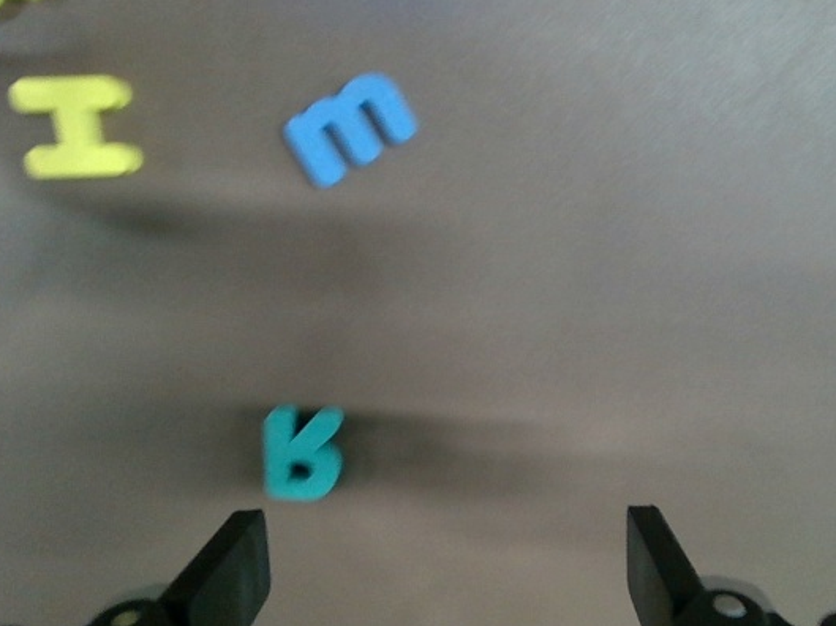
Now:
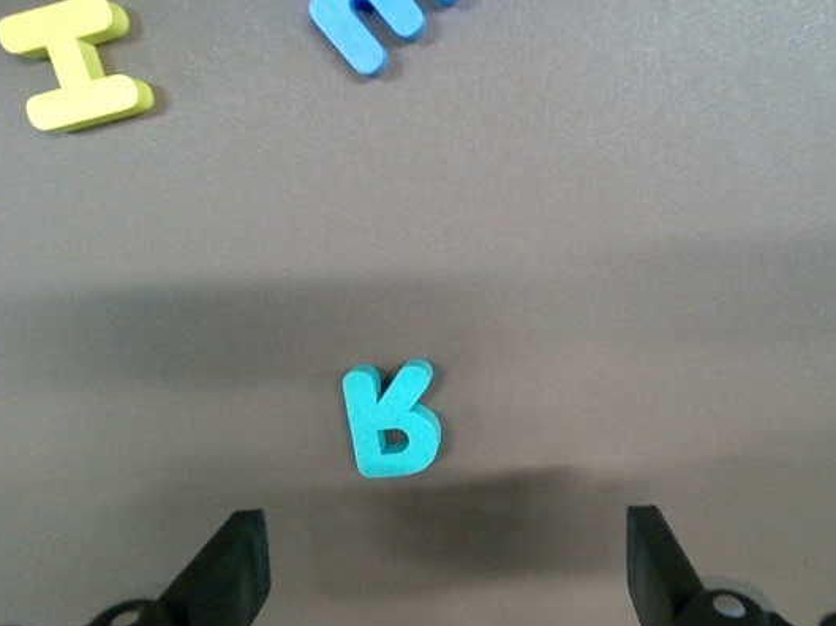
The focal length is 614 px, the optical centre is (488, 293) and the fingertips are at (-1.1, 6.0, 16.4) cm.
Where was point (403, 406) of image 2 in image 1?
[313, 444]
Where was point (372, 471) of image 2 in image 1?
[277, 495]
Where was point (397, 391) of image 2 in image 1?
[309, 432]
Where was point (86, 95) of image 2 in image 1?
[84, 155]
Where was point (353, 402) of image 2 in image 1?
[269, 439]
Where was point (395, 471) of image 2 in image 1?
[297, 496]
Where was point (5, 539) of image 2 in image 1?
out of view
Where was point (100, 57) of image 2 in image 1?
[101, 125]
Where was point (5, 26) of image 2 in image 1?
[20, 86]
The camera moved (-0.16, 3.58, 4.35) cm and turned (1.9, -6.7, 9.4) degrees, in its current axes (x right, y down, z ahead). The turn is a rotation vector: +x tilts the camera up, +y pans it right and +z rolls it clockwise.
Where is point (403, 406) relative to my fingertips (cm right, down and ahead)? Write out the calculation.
In image 1: (313, 444)
Lens distortion: small
Corrected for the turn = (313, 444) rotated by (-1.9, 6.7, -9.4) degrees = (415, 482)
Parallax in y = 482 − 406 = 76 px
Pixels from centre = 482 − 293 = 189 px
Depth = (focal length × move down − pixels from centre × move ahead) / parallax = (614 × 3.58 − 189 × 4.35) / 76 = (2198.12 − 822.15) / 76 = 1375.97 / 76 = 18.1 cm
Right of the camera = (x − centre x) × depth / focal length = (403 − 488) × 18.1 / 614 = -2.5 cm
Down from the camera = (y − centre y) × depth / focal length = (406 − 293) × 18.1 / 614 = 3.3 cm
From the fingertips = (right, down, depth) − fingertips = (-2.5, 3.3, 18.1) − (-1.1, 6.0, 16.4) = (-1.4, -2.7, 1.7) cm
Between the fingers? no
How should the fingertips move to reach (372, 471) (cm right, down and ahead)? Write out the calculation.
In image 1: (277, 495)
Lens distortion: small
Corrected for the turn = (277, 495) rotated by (-1.9, 6.7, -9.4) degrees = (389, 537)
Parallax in y = 537 − 471 = 66 px
Pixels from centre = 537 − 293 = 244 px
Depth = (focal length × move down − pixels from centre × move ahead) / parallax = (614 × 3.58 − 244 × 4.35) / 66 = (2198.12 − 1061.4) / 66 = 1136.72 / 66 = 17.2 cm
Right of the camera = (x − centre x) × depth / focal length = (372 − 488) × 17.2 / 614 = -3.2 cm
Down from the camera = (y − centre y) × depth / focal length = (471 − 293) × 17.2 / 614 = 5.0 cm
From the fingertips = (right, down, depth) − fingertips = (-3.2, 5.0, 17.2) − (-1.1, 6.0, 16.4) = (-2.1, -1.0, 0.8) cm
Between the fingers? maybe
